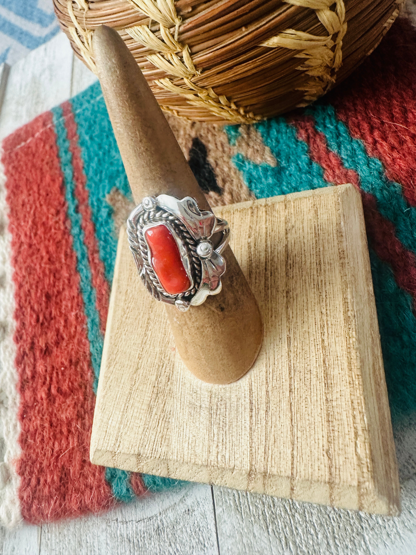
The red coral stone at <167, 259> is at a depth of 15 cm.
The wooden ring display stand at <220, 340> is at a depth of 16 cm.
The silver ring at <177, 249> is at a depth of 15 cm.
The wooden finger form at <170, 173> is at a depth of 15 cm.
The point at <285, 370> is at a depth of 16 cm.
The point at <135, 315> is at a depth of 18 cm.
